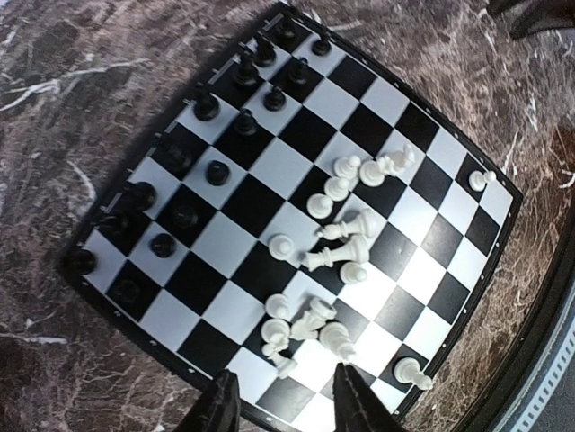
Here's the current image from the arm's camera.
- Depth to the surface at (450, 285), please. Answer in cm.
- 20.6 cm
- What is the depth value of the surface at (526, 348) in cm?
- 22.5 cm
- Is the gap between the camera and the surface at (98, 335) smaller than 50 cm?
- yes
- Give me the depth of the surface at (281, 395). Answer in cm.
- 18.8 cm
- Does the surface at (217, 153) sit beyond the 10 cm mark from the camera?
- yes
- For this image, determine the depth of the surface at (546, 193). Answer in cm.
- 24.5 cm
- How far does the camera sit from the surface at (473, 307) in cm?
- 20.7 cm
